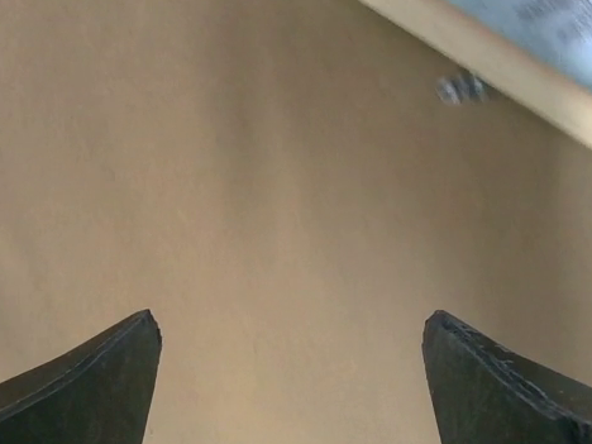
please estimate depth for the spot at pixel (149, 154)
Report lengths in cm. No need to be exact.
26 cm
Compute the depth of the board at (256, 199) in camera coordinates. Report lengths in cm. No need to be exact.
25 cm
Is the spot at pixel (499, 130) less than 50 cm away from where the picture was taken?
Yes
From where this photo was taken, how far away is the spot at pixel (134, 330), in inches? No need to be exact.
5 in
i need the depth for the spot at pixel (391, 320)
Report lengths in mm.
255 mm
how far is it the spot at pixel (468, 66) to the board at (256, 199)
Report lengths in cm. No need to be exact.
11 cm
